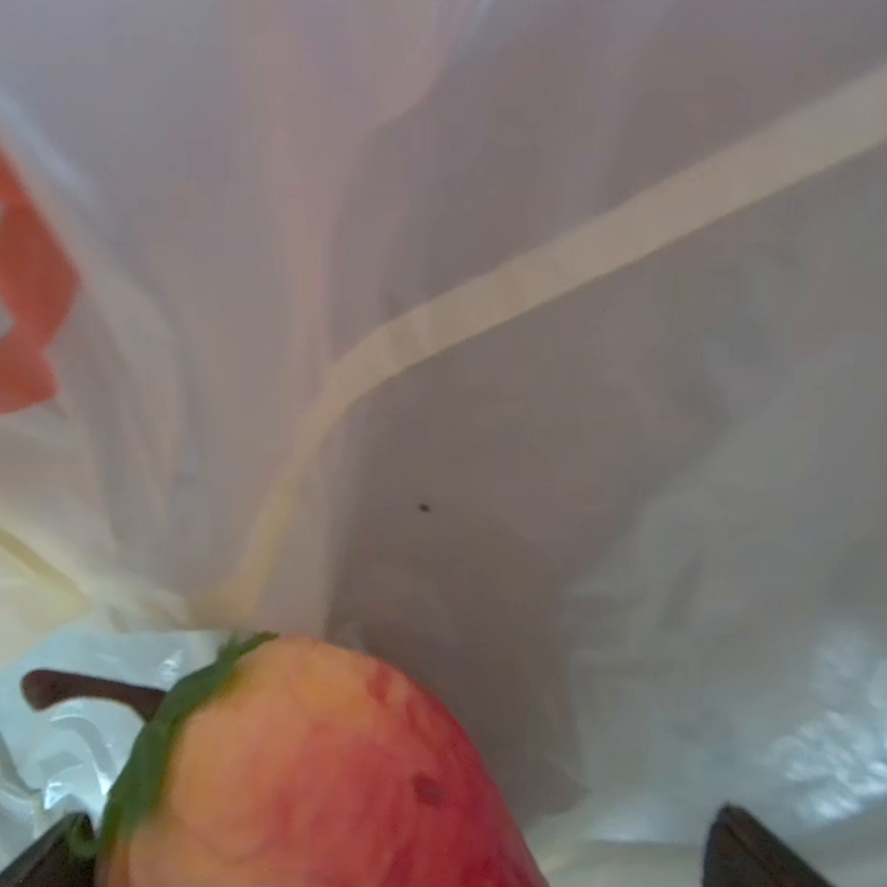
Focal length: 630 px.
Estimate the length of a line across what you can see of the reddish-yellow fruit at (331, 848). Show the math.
Actual size ≈ 6.3 cm
Endpoints: (100, 848), (527, 848)
Apparent size = 527 - 100 = 427 px
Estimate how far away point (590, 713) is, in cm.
12.2
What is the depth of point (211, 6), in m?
0.124
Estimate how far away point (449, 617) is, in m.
0.125
